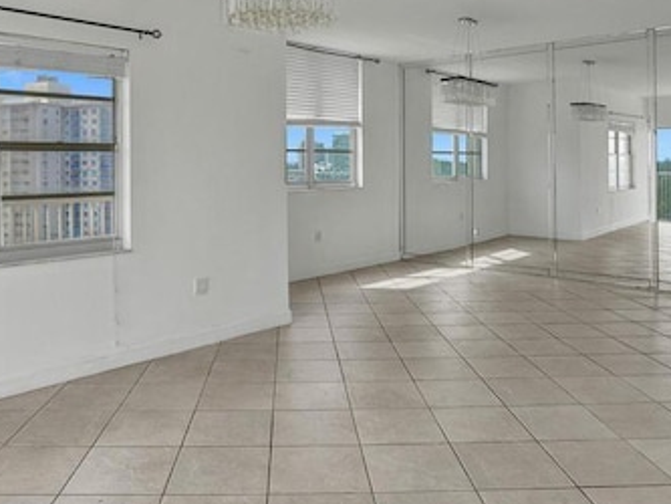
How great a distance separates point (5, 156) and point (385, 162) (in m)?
4.90

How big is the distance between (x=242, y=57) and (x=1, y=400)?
267cm

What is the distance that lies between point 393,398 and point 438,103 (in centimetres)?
561

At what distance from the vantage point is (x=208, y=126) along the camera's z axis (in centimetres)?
420

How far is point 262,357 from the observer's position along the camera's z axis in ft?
13.6

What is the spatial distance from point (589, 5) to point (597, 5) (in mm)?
66

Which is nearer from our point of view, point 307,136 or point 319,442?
point 319,442

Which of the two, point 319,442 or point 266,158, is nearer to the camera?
point 319,442

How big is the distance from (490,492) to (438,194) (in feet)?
20.3

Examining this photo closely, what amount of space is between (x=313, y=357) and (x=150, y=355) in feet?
3.44

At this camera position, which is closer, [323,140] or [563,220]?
[323,140]

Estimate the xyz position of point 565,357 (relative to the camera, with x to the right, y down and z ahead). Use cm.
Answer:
(146, 65, 424)

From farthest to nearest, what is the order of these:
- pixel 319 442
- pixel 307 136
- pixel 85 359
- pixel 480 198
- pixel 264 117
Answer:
pixel 480 198
pixel 307 136
pixel 264 117
pixel 85 359
pixel 319 442

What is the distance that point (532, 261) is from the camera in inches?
310

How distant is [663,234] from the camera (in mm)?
7310

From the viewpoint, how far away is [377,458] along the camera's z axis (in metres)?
2.80

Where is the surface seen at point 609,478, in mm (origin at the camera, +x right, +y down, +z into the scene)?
(1065, 872, 2670)

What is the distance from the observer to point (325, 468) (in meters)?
2.70

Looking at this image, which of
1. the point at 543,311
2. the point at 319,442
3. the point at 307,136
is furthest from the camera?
the point at 307,136

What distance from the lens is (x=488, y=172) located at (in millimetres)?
9355

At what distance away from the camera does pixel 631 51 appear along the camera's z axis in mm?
6727

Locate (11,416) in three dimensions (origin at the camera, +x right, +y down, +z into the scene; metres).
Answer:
(-1.64, 0.81, 3.15)

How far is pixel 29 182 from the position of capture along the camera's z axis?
348 cm
